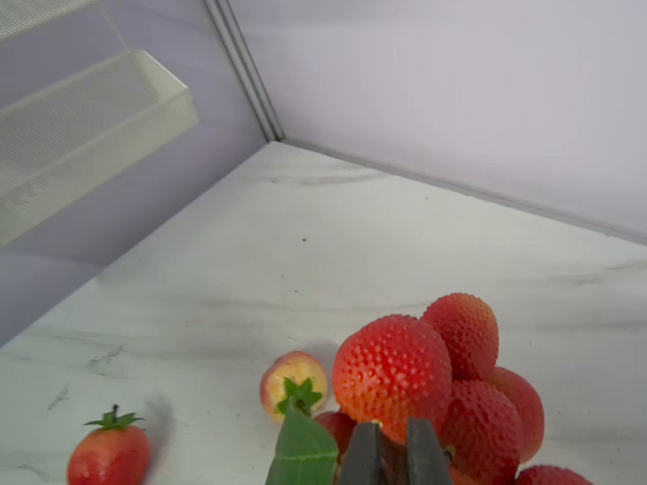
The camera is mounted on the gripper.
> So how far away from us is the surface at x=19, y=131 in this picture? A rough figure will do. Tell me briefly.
Somewhere near 560 mm.
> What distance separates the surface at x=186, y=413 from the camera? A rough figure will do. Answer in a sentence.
The surface at x=186, y=413 sits about 423 mm away.
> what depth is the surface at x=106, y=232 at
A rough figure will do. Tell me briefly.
695 mm, roughly.
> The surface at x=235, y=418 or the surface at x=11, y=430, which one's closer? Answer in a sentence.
The surface at x=235, y=418 is in front.
